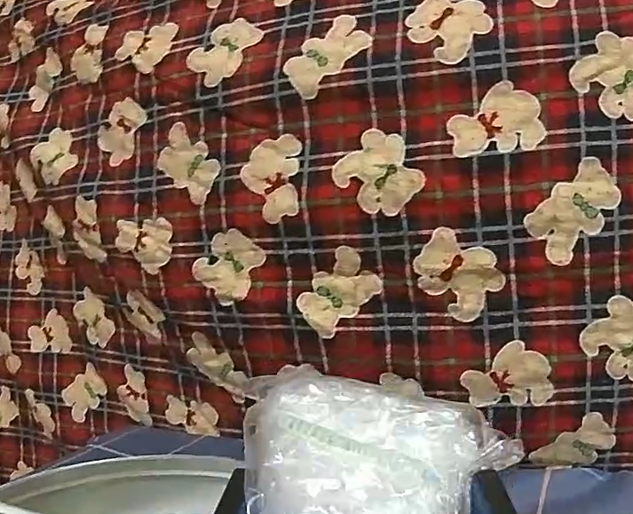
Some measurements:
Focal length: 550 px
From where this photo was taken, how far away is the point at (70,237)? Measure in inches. 24 inches, roughly.
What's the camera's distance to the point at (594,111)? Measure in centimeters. I'd estimate 37 centimeters.
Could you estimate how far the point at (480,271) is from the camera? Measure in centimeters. 42 centimeters, roughly.
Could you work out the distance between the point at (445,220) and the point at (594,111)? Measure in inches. Around 6 inches, point to point.
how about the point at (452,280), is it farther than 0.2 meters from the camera Yep
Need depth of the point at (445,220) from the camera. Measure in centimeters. Close to 42 centimeters.
